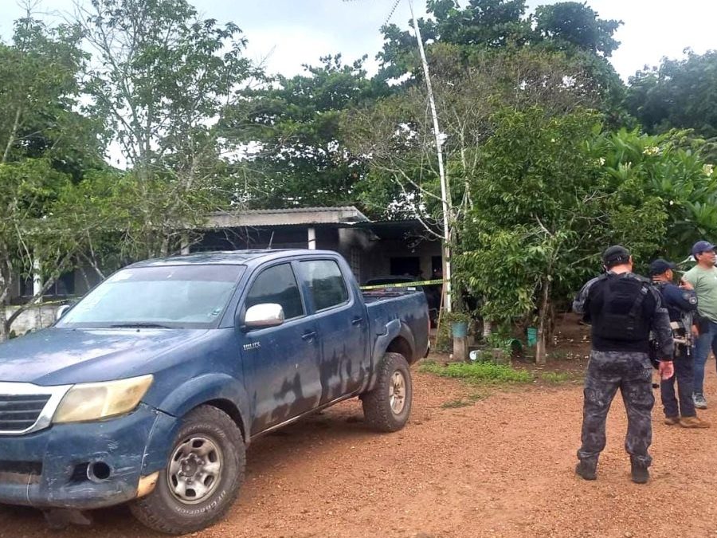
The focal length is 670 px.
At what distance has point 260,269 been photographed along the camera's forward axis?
495 cm

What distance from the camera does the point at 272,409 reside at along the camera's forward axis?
460 cm

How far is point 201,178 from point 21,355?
21.1 feet

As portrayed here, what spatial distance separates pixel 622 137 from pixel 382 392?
7.04m

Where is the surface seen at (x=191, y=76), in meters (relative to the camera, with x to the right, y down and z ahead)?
(-2.56, -2.96, 10.34)

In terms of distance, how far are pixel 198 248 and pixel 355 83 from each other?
933 cm

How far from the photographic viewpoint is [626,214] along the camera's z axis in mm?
9099

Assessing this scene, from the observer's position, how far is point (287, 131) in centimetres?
1382

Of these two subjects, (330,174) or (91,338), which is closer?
(91,338)

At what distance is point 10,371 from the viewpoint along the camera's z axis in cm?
369

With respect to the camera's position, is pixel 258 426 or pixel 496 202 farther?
pixel 496 202

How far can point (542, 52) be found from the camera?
15868mm

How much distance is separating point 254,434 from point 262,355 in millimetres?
519

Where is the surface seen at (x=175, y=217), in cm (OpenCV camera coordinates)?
(-267, -76, 985)

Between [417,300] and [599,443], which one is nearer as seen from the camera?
[599,443]

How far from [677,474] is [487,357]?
5.36m

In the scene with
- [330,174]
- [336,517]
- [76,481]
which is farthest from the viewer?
[330,174]

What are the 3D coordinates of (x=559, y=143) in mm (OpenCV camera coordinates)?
(2835, -1763, 9456)

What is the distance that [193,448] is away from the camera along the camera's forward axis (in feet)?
12.9

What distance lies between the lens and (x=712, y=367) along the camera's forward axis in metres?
9.62

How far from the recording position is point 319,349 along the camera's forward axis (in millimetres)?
5127

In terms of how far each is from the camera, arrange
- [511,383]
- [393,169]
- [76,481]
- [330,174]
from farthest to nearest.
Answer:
1. [330,174]
2. [393,169]
3. [511,383]
4. [76,481]

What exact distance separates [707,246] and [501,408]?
8.83 feet
